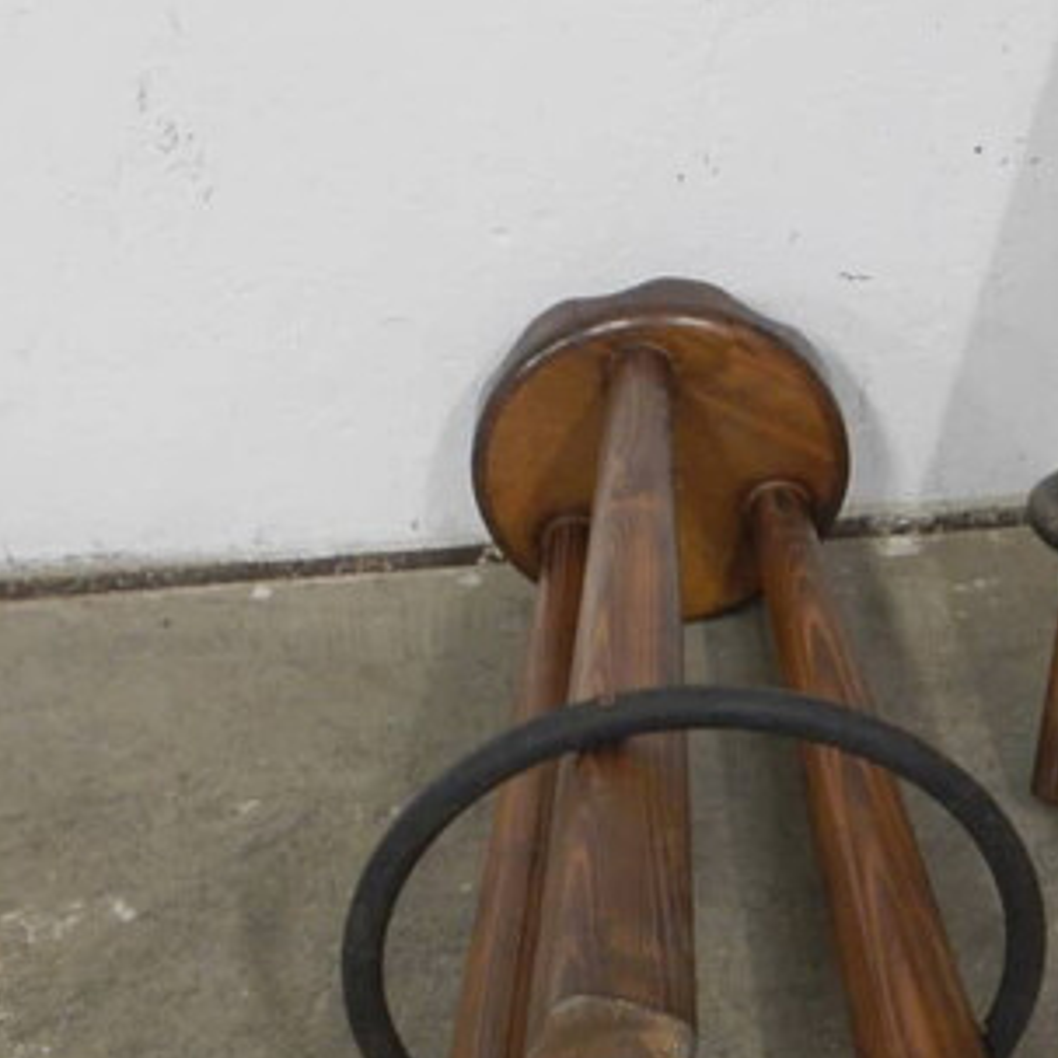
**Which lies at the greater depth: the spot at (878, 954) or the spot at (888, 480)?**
The spot at (888, 480).

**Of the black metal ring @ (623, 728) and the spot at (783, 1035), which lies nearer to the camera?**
The black metal ring @ (623, 728).

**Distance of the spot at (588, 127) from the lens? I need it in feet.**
5.7 ft.

